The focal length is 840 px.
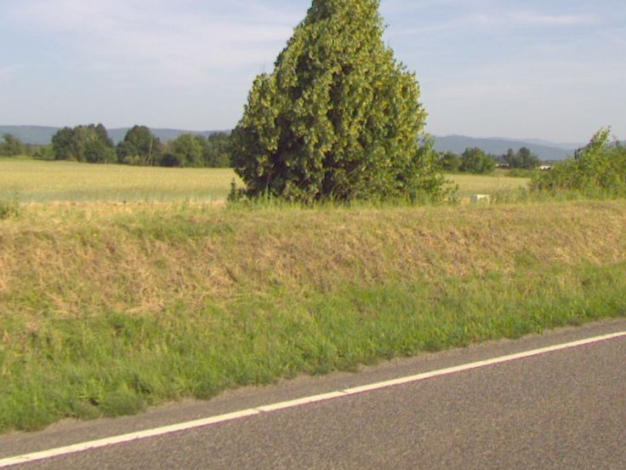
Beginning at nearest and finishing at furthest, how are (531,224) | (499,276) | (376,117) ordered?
(499,276)
(531,224)
(376,117)

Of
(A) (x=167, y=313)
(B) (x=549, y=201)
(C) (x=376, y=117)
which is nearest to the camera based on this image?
(A) (x=167, y=313)

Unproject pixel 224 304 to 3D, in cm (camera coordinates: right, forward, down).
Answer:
(-87, 844, 66)

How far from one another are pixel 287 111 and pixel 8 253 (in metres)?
11.1

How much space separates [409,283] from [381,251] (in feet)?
2.19

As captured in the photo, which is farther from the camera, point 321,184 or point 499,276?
point 321,184

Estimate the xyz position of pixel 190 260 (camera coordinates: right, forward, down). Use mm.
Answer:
(-1274, 8832, 252)

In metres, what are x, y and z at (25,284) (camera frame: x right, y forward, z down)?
(-2.58, 7.55, 0.42)

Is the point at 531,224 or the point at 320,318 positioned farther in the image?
the point at 531,224

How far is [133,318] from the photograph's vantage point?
25.0 feet

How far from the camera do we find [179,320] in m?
7.90

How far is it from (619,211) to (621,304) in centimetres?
579

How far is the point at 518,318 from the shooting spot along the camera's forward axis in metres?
9.28

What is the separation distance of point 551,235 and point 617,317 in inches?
125

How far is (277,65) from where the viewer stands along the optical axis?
806 inches

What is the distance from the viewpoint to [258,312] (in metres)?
8.48

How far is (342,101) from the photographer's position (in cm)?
1817

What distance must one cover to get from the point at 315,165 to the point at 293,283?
9472mm

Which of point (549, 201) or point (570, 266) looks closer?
point (570, 266)

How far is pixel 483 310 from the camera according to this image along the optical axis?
366 inches

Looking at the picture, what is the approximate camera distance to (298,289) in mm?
9273

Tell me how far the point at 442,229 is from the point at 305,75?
8.13 metres

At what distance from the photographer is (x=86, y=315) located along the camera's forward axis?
7548 mm
